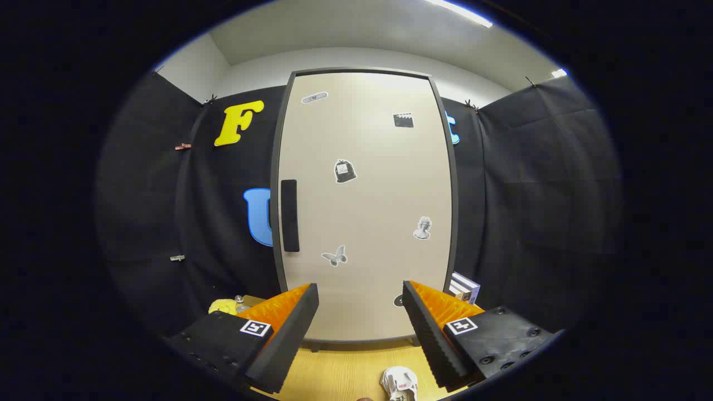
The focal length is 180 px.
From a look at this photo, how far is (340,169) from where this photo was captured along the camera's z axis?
0.322 m

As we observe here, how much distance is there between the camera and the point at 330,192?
12.65 inches

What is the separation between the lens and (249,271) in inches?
28.86

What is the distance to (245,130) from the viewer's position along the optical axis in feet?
2.374

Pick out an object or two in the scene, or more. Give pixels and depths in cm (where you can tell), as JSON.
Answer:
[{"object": "white shoe", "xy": [400, 383]}, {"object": "cabinet", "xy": [365, 206], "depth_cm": 32.5}, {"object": "dark handle", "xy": [289, 215], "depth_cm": 30.7}, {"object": "desk", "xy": [345, 370]}]

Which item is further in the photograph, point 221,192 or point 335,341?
point 221,192

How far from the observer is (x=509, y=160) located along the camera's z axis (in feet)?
2.402

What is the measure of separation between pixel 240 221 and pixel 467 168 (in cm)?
119.0

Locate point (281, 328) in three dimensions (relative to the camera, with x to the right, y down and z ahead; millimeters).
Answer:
(-45, 77, 73)

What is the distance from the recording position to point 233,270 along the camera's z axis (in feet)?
2.353

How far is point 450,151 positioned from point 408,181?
0.410ft

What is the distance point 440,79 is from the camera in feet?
2.958

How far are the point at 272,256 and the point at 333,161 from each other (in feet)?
2.180

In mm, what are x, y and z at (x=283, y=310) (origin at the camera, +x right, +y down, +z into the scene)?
(-51, 77, 94)

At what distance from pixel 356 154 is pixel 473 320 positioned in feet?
1.061

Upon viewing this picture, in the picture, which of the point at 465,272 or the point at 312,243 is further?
the point at 465,272

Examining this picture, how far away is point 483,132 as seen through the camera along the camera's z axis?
0.854 metres

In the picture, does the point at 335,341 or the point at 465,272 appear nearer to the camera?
the point at 335,341
